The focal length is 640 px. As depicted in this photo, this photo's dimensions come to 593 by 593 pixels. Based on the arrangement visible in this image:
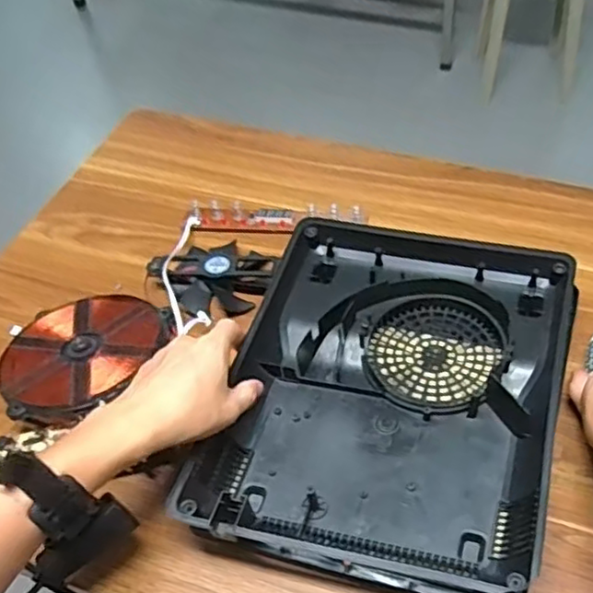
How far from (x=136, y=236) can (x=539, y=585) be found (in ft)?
1.905

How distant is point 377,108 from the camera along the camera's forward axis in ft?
8.566

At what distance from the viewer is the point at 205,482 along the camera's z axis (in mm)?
505

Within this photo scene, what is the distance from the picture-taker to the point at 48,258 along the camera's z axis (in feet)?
2.545

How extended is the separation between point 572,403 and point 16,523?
44.8 cm

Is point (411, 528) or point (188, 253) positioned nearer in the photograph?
point (411, 528)

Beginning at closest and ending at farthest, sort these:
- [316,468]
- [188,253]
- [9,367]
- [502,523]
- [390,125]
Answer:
1. [502,523]
2. [316,468]
3. [9,367]
4. [188,253]
5. [390,125]

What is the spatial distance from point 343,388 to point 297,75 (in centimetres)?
234.2

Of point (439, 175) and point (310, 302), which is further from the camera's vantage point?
point (439, 175)

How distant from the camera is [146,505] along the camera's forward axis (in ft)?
1.722

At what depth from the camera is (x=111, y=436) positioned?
0.444 m

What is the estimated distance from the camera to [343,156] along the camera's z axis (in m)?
0.863

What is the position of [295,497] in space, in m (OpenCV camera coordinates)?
(-0.001, 0.163, 0.503)

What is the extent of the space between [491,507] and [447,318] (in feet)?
0.671

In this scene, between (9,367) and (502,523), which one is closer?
(502,523)

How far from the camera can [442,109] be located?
2481 millimetres

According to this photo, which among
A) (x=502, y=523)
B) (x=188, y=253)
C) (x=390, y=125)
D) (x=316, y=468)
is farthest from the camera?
(x=390, y=125)

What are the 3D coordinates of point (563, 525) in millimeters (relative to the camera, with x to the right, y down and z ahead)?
(213, 180, 468)

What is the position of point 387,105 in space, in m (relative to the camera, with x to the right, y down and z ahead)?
(0.353, -0.685, 2.588)

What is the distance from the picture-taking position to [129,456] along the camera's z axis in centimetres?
44.4

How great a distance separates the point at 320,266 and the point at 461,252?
0.456 ft

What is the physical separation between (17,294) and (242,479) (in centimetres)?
37.2

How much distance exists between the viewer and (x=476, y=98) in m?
2.397
